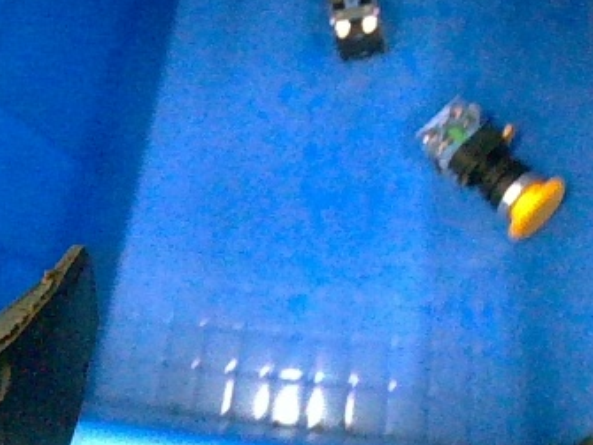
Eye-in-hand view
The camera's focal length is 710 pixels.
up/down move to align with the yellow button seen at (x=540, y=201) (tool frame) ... down by 0.145 metres
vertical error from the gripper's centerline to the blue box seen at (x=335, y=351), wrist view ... down by 0.217 metres
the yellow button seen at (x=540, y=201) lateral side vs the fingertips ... right
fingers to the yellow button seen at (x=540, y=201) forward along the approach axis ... 0.218 metres
